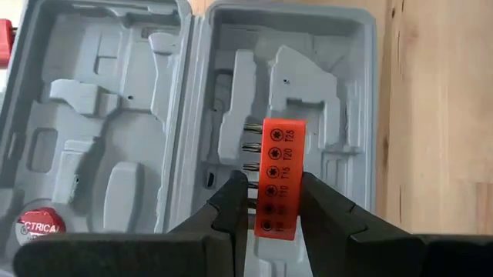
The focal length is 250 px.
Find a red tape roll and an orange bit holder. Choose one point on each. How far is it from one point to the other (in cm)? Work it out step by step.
Red tape roll: at (38, 226), depth ≈ 16.4 cm
Orange bit holder: at (279, 177), depth ≈ 9.4 cm
Offset across the image ≈ 15.8 cm
Depth offset = 16.4 − 9.4 = 7.0 cm
Straight-line distance = √(offset across the image² + depth offset²) = √(15.8² + 7.0²) = 17.3 cm
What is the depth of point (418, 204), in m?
0.184
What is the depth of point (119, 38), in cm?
18.9
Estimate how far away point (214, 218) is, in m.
0.066
